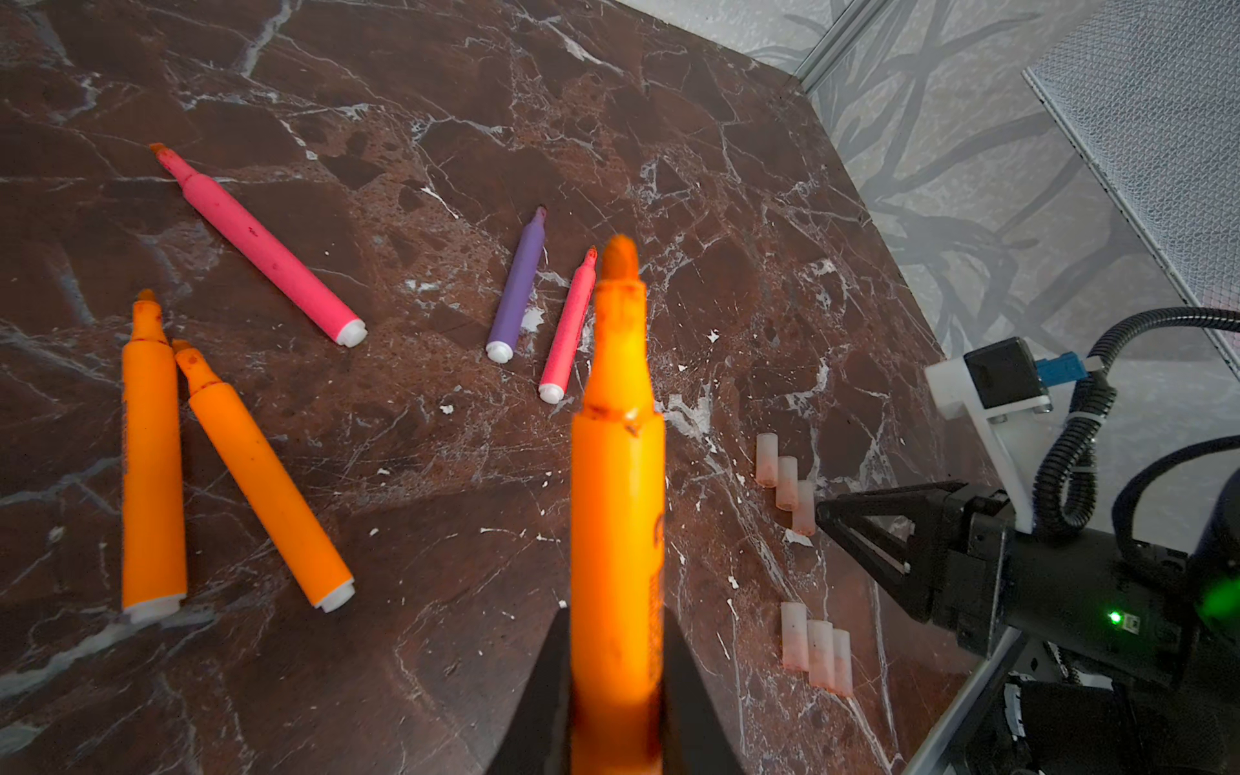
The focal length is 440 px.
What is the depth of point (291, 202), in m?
0.23
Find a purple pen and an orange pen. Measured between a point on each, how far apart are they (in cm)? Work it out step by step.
Purple pen: pixel (506, 329), depth ≈ 25.2 cm
Orange pen: pixel (617, 426), depth ≈ 6.3 cm
Offset in the image plane ≈ 7.4 cm
Depth offset = 25.2 − 6.3 = 18.9 cm
Distance = √(offset in the image plane² + depth offset²) = √(7.4² + 18.9²) = 20.3 cm
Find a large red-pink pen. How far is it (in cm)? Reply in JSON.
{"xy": [204, 192], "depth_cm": 20.3}
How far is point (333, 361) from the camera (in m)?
0.21
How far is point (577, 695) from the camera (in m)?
0.07
